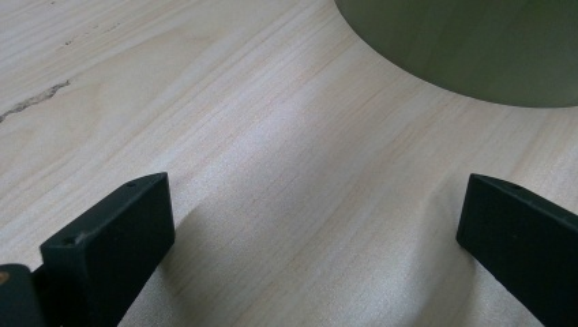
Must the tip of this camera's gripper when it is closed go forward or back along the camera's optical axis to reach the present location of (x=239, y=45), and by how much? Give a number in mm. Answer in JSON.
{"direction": "forward", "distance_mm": 22}

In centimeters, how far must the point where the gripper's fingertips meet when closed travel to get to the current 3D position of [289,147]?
1.7

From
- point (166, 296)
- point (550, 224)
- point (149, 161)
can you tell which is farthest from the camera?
point (149, 161)

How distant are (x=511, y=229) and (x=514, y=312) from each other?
35 mm

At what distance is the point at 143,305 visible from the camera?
0.087 meters

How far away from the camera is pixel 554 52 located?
0.095 meters

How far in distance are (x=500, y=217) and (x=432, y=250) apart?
2.7cm

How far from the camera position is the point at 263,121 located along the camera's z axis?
4.59 inches

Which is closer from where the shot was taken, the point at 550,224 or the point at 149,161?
the point at 550,224

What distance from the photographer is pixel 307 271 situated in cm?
9.2

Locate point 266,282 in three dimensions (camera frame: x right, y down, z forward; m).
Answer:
(-0.007, 0.036, 0.090)

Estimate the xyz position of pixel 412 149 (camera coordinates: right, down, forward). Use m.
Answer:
(0.046, -0.005, 0.111)

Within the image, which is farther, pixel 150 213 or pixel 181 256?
pixel 181 256

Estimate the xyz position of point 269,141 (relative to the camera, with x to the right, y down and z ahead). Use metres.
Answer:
(-0.008, -0.009, 0.113)

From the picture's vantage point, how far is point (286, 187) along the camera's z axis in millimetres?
104

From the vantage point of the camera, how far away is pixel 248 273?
9.2cm

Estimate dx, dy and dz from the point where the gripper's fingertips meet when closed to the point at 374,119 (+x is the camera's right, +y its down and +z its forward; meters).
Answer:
(0.024, -0.025, 0.004)

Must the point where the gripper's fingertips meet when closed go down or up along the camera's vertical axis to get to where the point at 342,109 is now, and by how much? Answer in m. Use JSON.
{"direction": "up", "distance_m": 0.029}

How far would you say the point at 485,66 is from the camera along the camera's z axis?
4.22 inches

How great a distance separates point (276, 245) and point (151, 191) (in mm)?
42

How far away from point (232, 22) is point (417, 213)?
4.67 inches

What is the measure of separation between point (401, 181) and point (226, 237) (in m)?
0.063

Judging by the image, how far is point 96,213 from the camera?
2.46 inches

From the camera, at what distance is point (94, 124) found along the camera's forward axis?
11.6cm

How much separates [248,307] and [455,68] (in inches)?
4.46

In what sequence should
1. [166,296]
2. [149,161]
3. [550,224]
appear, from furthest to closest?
[149,161] → [166,296] → [550,224]

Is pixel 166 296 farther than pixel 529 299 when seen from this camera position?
Yes
